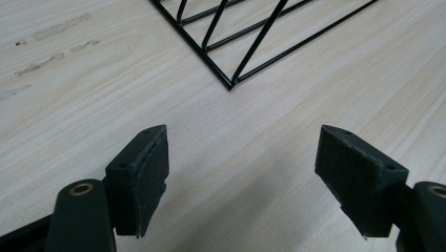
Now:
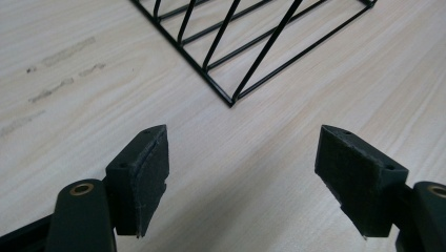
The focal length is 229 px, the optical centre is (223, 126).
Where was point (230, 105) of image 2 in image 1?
[230, 88]
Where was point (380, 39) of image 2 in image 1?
[394, 28]
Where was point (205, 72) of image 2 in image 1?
[205, 53]
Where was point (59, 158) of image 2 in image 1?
[42, 134]
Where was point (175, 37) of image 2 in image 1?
[174, 16]
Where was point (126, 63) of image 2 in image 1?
[122, 41]
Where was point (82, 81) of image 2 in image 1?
[73, 56]
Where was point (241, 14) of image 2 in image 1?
out of view
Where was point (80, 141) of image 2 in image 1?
[66, 117]
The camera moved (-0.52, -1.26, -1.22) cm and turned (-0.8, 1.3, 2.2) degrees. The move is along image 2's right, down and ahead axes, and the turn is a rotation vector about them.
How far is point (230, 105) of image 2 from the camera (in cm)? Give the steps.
In image 1: (230, 88)
Lens distortion: small
Corrected for the turn = (230, 88) rotated by (0.8, -1.3, -2.2) degrees = (223, 85)
Disparity in y = 85 - 105 = -20 px
Pixels from centre = 85 - 126 = -41 px
Depth = (focal length * move down - pixels from centre * move ahead) / disparity = (229 * (-1.26) - (-41) * (-1.22)) / (-20) = (-288.54 - 50.02) / (-20) = -338.56 / (-20) = 16.9 cm
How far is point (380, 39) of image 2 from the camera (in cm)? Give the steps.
In image 1: (394, 28)
Lens distortion: small
Corrected for the turn = (394, 28) rotated by (0.8, -1.3, -2.2) degrees = (383, 19)
Disparity in y = 19 - 39 = -20 px
Pixels from centre = 19 - 126 = -107 px
Depth = (focal length * move down - pixels from centre * move ahead) / disparity = (229 * (-1.26) - (-107) * (-1.22)) / (-20) = (-288.54 - 130.54) / (-20) = -419.08 / (-20) = 21.0 cm
